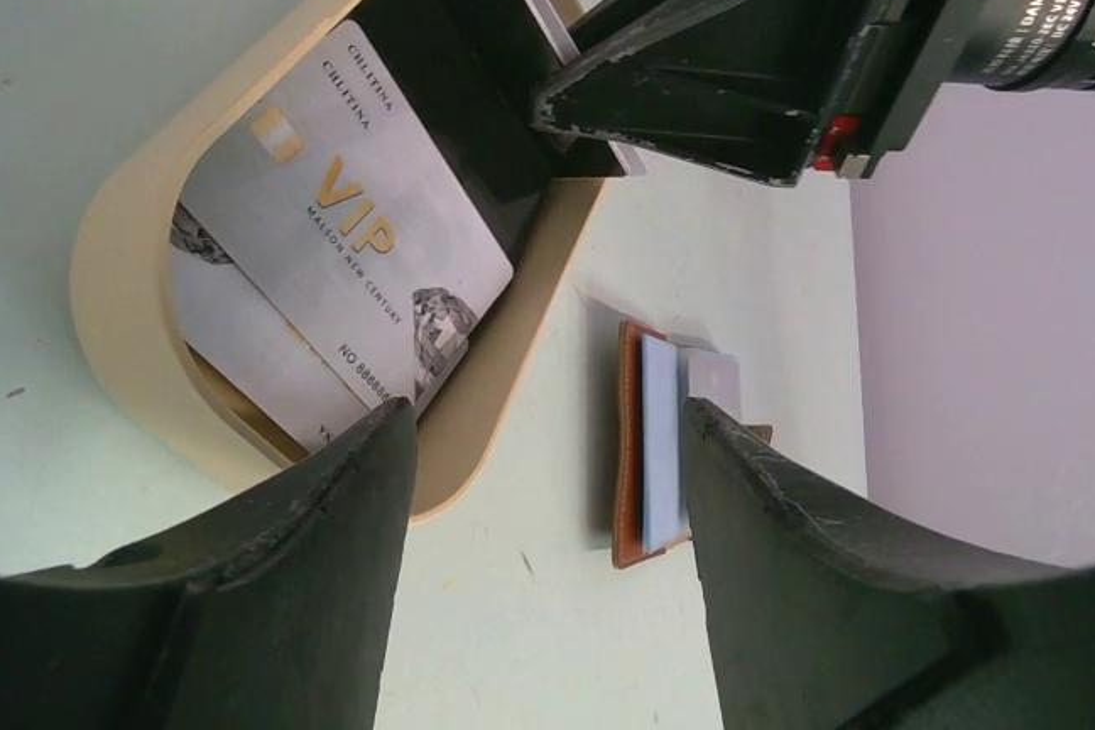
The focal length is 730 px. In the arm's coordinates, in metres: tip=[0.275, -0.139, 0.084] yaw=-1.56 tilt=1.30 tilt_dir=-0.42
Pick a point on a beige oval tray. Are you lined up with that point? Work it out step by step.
Beige oval tray: pixel (169, 391)
Going straight down, the gripper lands at: (300, 427)
Gap right in the picture ≈ -0.054 m
Gap up in the picture ≈ 0.004 m
Picture right, in the arm's axes = (cos(yaw), sin(yaw)) = (cos(-1.56), sin(-1.56)) = (0.011, -1.000)
Picture up, in the arm's axes = (-sin(yaw), cos(yaw)) = (1.000, 0.011)
Move = gap right · picture right + gap up · picture up = -0.054 · (0.011, -1.000) + 0.004 · (1.000, 0.011) = (0.003, 0.054) m
Goal = tip + move = (0.275, -0.139) + (0.003, 0.054) = (0.278, -0.085) m
Length of the move = √(0.003² + 0.054²) = 0.054 m
Lined up (within 0.02 m)? 0.054 ≥ 0.02, so no
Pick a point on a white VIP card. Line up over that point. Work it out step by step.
White VIP card: pixel (325, 193)
Going straight down, the gripper lands at: (300, 427)
Gap right in the picture ≈ -0.017 m (measured in the arm's xy plane; from this camera angle, the point appears right of the landing spot)
Gap up in the picture ≈ 0.054 m
Picture right, in the arm's axes = (cos(yaw), sin(yaw)) = (cos(-1.56), sin(-1.56)) = (0.011, -1.000)
Picture up, in the arm's axes = (-sin(yaw), cos(yaw)) = (1.000, 0.011)
Move = gap right · picture right + gap up · picture up = -0.017 · (0.011, -1.000) + 0.054 · (1.000, 0.011) = (0.054, 0.018) m
Goal = tip + move = (0.275, -0.139) + (0.054, 0.018) = (0.329, -0.121) m
Length of the move = √(0.054² + 0.018²) = 0.057 m
Lined up already (within 0.02 m)? 0.057 ≥ 0.02, so no
